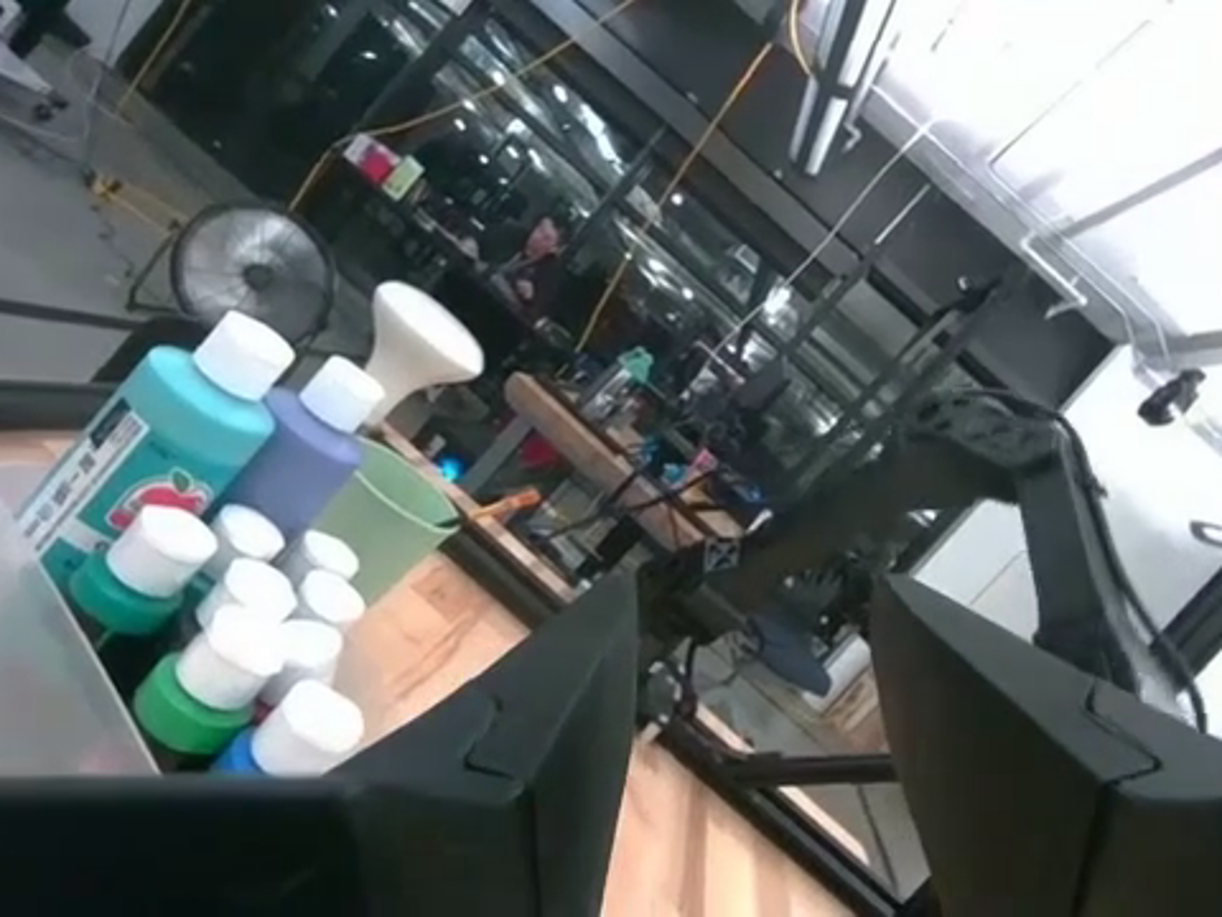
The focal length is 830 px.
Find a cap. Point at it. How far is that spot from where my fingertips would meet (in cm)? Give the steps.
Where the fingertips would meet: at (769, 610), depth ≈ 11.0 cm
Cap: at (243, 357), depth ≈ 30.0 cm
Forward = object depth - fingertip depth = 30.0 - 11.0 = 19.0 cm
Right of the fingertips ≈ -17.4 cm
Down from the fingertips ≈ -5.9 cm
Distance = √(forward² + right² + down²) = √(19.0² + (-17.4)² + (-5.9)²) = 26.4 cm
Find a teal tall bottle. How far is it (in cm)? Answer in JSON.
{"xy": [169, 441], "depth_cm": 28.9}
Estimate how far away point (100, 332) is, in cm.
257.0
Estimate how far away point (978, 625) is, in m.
0.09
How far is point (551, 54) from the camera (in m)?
4.39
